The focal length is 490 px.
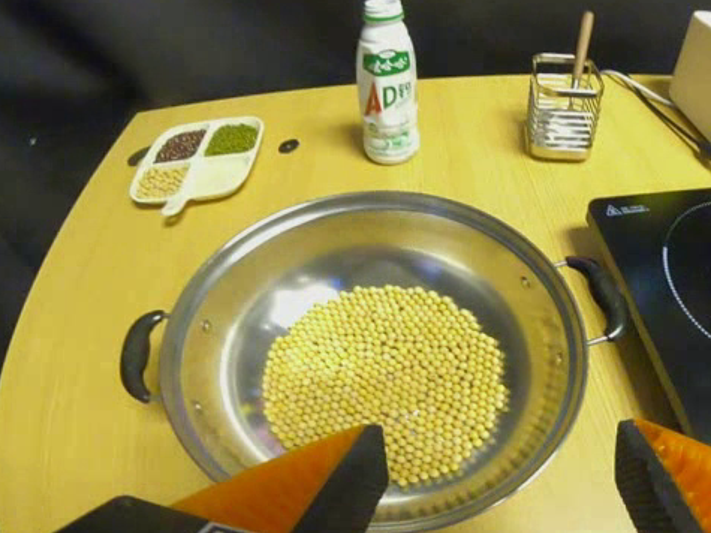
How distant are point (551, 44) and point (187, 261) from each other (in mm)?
675

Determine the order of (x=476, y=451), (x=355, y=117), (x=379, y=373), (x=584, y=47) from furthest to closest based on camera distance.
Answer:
(x=355, y=117)
(x=584, y=47)
(x=379, y=373)
(x=476, y=451)

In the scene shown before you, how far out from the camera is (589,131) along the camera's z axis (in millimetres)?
469

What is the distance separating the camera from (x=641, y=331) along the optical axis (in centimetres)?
29.0

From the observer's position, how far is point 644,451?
0.355ft

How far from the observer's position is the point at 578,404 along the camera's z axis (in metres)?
0.236

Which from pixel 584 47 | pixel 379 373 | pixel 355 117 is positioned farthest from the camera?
pixel 355 117

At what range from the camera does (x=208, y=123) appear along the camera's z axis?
0.624 meters

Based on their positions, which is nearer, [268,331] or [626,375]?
[626,375]

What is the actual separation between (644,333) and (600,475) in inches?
4.70

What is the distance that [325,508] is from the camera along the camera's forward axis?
10.5 cm

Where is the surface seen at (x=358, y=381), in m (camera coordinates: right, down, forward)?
(-0.001, 0.097, 0.353)

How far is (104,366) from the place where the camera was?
15.65 inches

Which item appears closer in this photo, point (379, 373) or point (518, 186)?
point (379, 373)

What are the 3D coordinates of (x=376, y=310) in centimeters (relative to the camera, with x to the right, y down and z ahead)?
(1.6, 4.1, 39.4)

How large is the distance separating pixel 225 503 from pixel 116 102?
81.7cm

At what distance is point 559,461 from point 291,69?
28.11 inches

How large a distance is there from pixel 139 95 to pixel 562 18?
726 millimetres

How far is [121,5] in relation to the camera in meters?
0.581

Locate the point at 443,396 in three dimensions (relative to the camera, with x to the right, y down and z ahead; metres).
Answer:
(0.059, 0.108, 0.334)

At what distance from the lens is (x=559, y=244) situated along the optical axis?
0.416 meters

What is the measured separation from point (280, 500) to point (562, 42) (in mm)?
830

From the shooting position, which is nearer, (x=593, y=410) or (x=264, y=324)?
(x=593, y=410)
